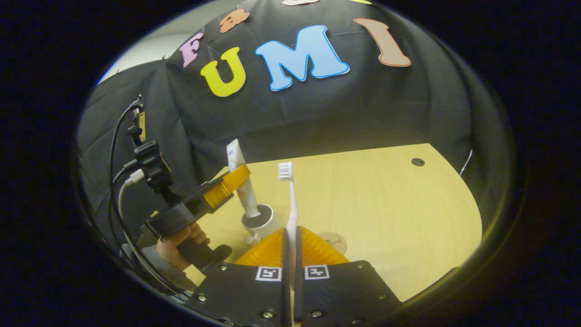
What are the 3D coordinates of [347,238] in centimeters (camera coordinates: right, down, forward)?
(11.3, 16.2, 24.6)

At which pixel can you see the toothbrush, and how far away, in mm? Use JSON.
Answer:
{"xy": [293, 219], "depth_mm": 150}

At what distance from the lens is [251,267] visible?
0.07m

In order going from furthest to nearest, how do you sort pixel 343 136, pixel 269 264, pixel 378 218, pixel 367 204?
pixel 343 136, pixel 367 204, pixel 378 218, pixel 269 264

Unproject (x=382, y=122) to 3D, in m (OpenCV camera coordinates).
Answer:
(0.363, -0.200, 0.470)

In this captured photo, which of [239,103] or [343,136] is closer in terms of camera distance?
[343,136]

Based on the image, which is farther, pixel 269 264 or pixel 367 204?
pixel 367 204

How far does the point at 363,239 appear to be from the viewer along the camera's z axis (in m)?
0.23

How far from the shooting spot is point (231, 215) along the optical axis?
1.373ft

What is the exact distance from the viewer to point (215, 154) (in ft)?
3.04

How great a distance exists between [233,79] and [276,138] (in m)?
0.45

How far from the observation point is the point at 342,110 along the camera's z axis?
0.51 metres

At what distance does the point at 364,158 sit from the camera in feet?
1.66

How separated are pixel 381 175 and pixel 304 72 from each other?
1.687ft

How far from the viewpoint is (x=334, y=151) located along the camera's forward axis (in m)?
0.63

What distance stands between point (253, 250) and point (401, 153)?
600 mm

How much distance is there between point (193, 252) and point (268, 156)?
69.2cm

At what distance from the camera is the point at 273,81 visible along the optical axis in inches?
21.28

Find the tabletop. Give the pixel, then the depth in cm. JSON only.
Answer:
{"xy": [372, 200], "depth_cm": 31.9}
